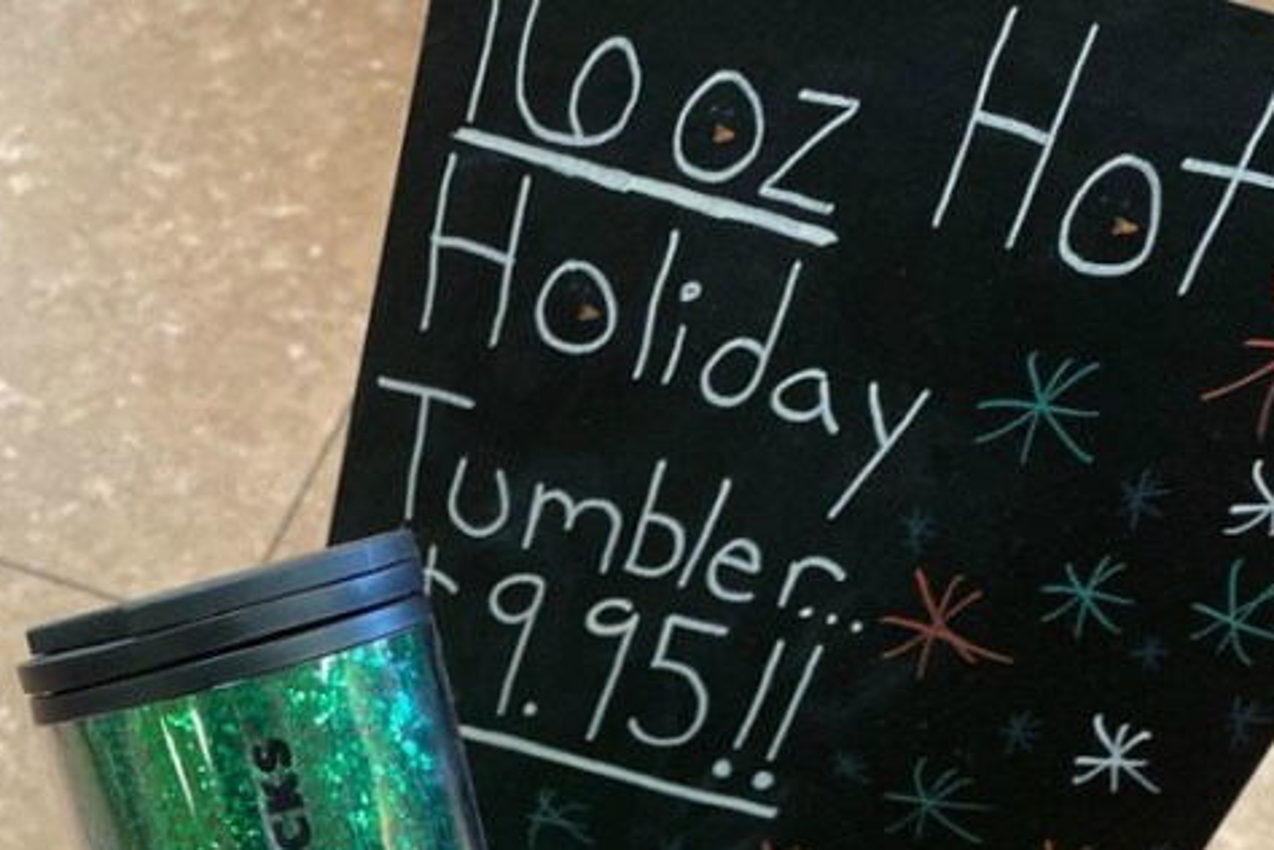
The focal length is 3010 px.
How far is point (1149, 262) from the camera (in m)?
0.739
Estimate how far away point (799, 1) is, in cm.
72.6
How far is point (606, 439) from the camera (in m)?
0.811
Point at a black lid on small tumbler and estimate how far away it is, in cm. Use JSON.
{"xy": [224, 630], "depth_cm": 67.3}
